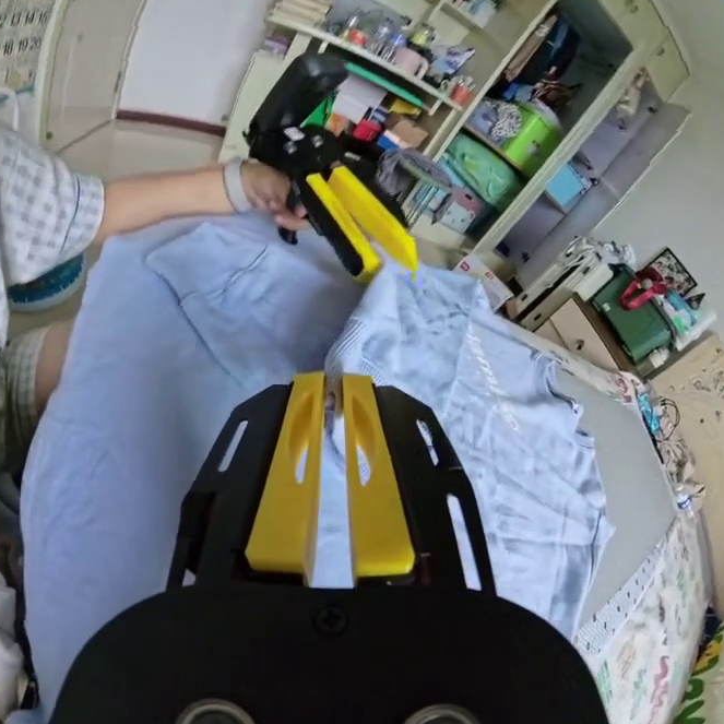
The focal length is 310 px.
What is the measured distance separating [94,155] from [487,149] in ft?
10.77

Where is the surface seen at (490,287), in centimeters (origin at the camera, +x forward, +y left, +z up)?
(246.3, -108.8, 62.6)

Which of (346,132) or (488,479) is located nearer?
(488,479)

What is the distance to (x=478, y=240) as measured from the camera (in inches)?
116.04

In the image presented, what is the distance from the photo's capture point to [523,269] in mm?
3272

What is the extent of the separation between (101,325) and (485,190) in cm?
318.5

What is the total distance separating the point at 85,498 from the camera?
0.536 feet

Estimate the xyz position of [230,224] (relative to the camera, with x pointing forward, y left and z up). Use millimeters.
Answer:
(414, 193, 210)

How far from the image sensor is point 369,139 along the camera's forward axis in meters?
2.47

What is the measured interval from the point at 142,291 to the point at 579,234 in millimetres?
3644

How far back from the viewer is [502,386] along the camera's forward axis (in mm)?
556

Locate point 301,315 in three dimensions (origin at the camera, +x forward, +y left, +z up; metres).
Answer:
(0.373, 0.073, 0.058)

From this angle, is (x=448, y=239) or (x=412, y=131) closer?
(x=412, y=131)

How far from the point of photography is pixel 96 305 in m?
0.26

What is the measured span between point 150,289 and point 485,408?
1.628ft

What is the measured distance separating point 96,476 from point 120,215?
36.5 cm

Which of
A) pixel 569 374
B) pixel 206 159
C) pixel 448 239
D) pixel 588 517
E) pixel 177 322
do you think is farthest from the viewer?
pixel 448 239

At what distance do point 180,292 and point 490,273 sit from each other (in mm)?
2697

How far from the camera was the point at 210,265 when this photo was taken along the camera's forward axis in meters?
0.34

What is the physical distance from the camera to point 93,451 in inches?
7.32

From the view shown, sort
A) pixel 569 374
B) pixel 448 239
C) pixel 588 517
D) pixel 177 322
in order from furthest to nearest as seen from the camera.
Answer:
pixel 448 239, pixel 569 374, pixel 588 517, pixel 177 322

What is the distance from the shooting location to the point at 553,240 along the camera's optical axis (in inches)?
115.95

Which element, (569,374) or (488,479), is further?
(569,374)
